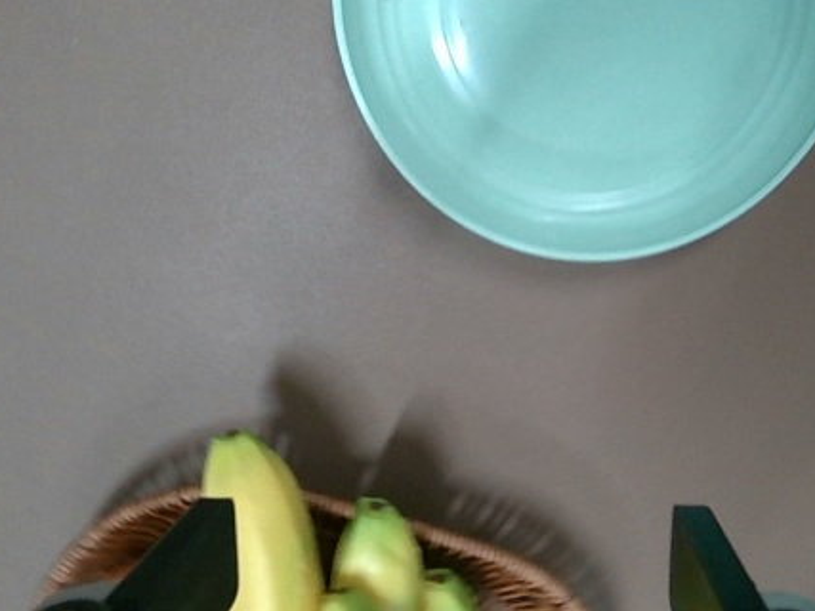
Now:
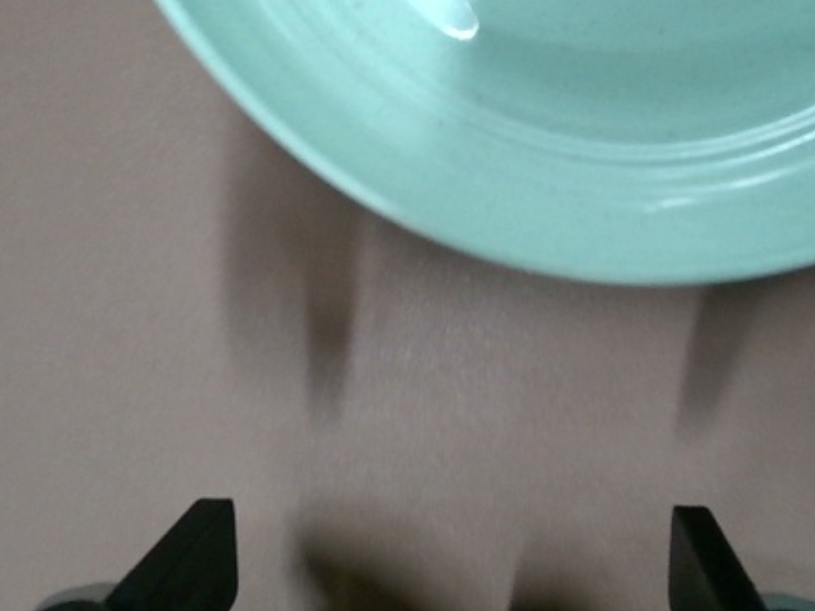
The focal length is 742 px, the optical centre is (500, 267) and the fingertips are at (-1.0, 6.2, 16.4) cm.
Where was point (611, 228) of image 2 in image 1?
[516, 221]
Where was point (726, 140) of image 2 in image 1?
[574, 196]
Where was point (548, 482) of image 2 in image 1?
[438, 359]
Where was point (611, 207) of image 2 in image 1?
[517, 214]
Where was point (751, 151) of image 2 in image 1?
[584, 204]
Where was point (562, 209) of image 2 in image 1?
[495, 207]
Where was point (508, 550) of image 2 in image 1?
[401, 397]
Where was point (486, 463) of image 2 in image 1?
[406, 341]
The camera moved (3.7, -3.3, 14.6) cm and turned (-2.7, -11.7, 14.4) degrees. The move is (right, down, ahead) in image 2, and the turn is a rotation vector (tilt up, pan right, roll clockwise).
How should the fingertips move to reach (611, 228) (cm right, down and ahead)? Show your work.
In image 1: (516, 221)
Lens distortion: small
Corrected for the turn = (516, 221) rotated by (2.7, 11.7, -14.4) degrees = (652, 163)
Shift in y = 163 − 228 = -65 px
Pixels from centre = 163 − 267 = -104 px
Depth = (focal length × move down − pixels from centre × move ahead) / shift = (742 × (-3.3) − (-104) × 14.6) / (-65) = (-2448.6 − (-1518.4)) / (-65) = -930.2 / (-65) = 14.3 cm
Right of the camera = (x − centre x) × depth / focal length = (611 − 500) × 14.3 / 742 = 2.1 cm
Down from the camera = (y − centre y) × depth / focal length = (228 − 267) × 14.3 / 742 = -0.8 cm
From the fingertips = (right, down, depth) − fingertips = (2.1, -0.8, 14.3) − (-1.0, 6.2, 16.4) = (3.1, -7.0, -2.1) cm
Between the fingers? no
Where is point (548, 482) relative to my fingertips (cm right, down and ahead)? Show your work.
In image 1: (438, 359)
Lens distortion: small
Corrected for the turn = (438, 359) rotated by (2.7, 11.7, -14.4) degrees = (609, 318)
Shift in y = 318 − 482 = -164 px
Pixels from centre = 318 − 267 = 51 px
Depth = (focal length × move down − pixels from centre × move ahead) / shift = (742 × (-3.3) − 51 × 14.6) / (-164) = (-2448.6 − 744.6) / (-164) = -3193.2 / (-164) = 19.5 cm
Right of the camera = (x − centre x) × depth / focal length = (548 − 500) × 19.5 / 742 = 1.3 cm
Down from the camera = (y − centre y) × depth / focal length = (482 − 267) × 19.5 / 742 = 5.7 cm
From the fingertips = (right, down, depth) − fingertips = (1.3, 5.7, 19.5) − (-1.0, 6.2, 16.4) = (2.3, -0.5, 3.1) cm
Between the fingers? no
